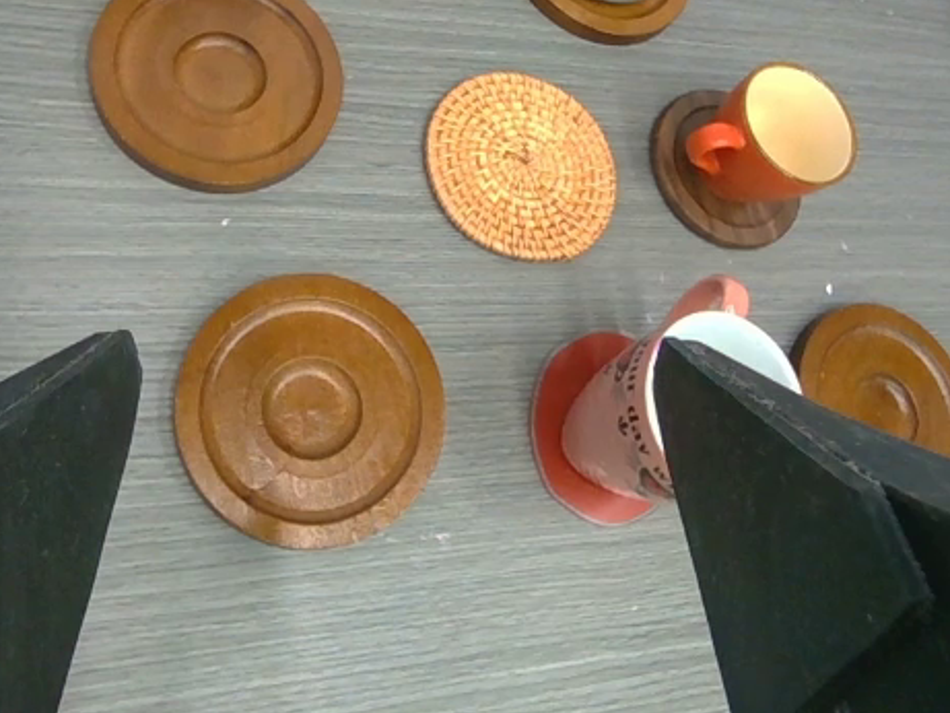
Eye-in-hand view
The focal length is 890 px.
<question>Is the large brown coaster located at (880,374) positioned on the right or on the left of the red coaster located at (606,512), as seen in the image?</question>
<answer>Right</answer>
<question>Image question: is the red coaster located at (606,512) up or down from the large brown coaster located at (880,374)?</question>
<answer>Down</answer>
<question>hey, quick one: which side does the orange cup need to scoot toward to be centred horizontally in the picture?</question>
<answer>Left</answer>
<question>Fingers open to 3 centimeters. Is the orange cup narrow enough for them? Answer yes or no.</question>
<answer>No</answer>
<question>Does the large brown coaster located at (880,374) need to move down or up in the image so that it reaches the orange cup?</question>
<answer>Up</answer>
